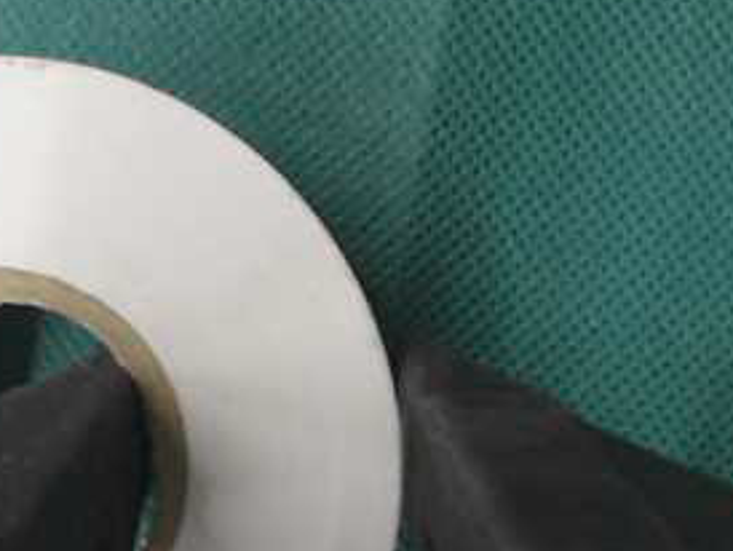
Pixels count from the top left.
Which one's nearer, pixel [322, 73] or pixel [38, 148]? Reply in plain English.
Answer:
Pixel [38, 148] sits closer.
Which one's nearer, pixel [231, 496] or pixel [662, 359]? Reply in plain English.
Answer:
Pixel [231, 496] sits closer.
What's the z-distance of pixel [234, 148] from the camera? Reply in plain English.
Answer:
Somewhere near 0.16 m.
